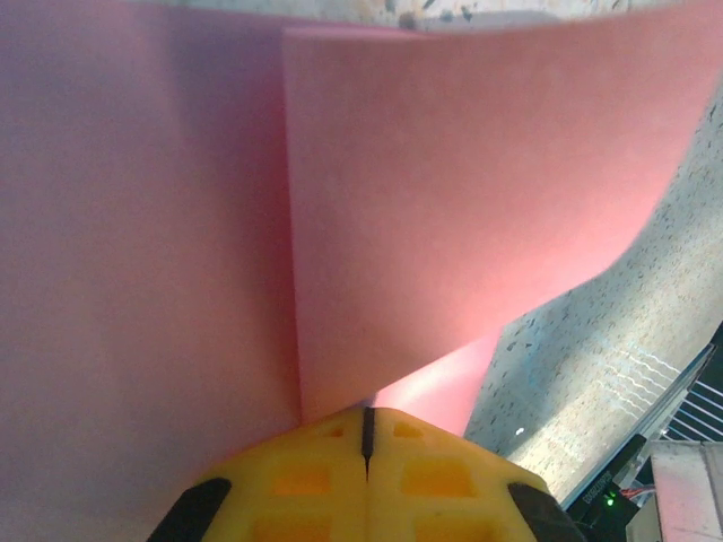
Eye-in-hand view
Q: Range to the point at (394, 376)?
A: 9.6 centimeters
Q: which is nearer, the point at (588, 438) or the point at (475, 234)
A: The point at (475, 234)
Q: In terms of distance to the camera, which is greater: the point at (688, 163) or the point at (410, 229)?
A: The point at (688, 163)
